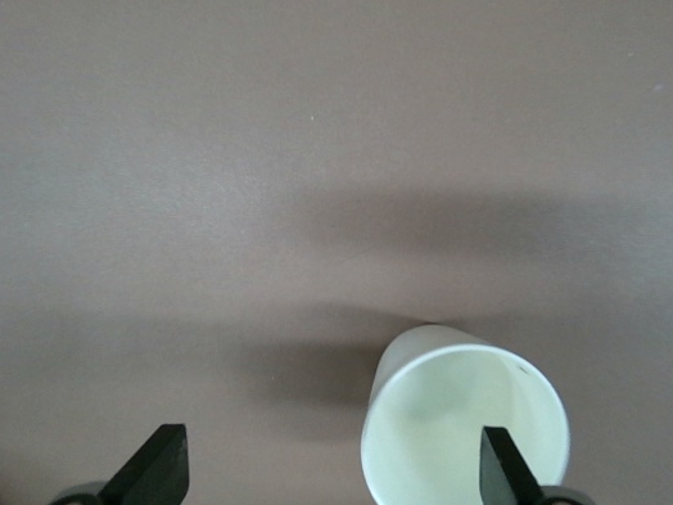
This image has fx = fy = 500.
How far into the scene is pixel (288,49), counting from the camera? 25.0 centimeters.
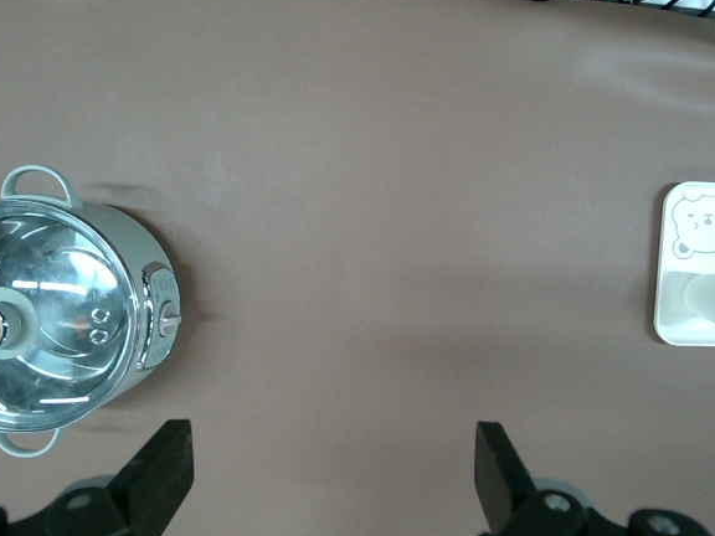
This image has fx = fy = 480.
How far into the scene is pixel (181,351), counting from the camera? 63.5 centimeters.
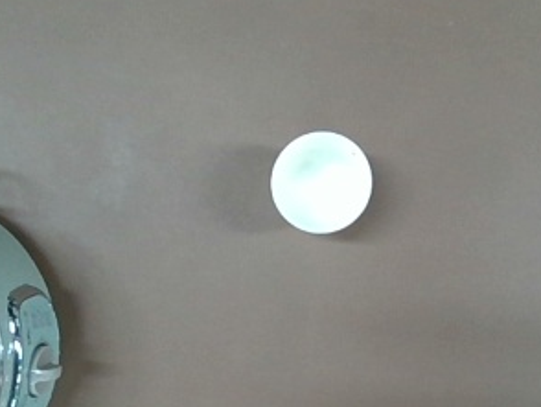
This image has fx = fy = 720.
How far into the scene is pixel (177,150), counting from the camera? 63.7 centimeters.
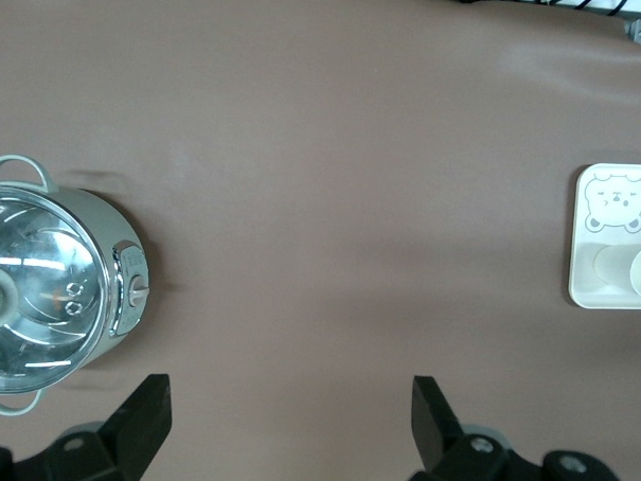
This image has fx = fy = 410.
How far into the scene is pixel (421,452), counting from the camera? 13.6 centimeters.
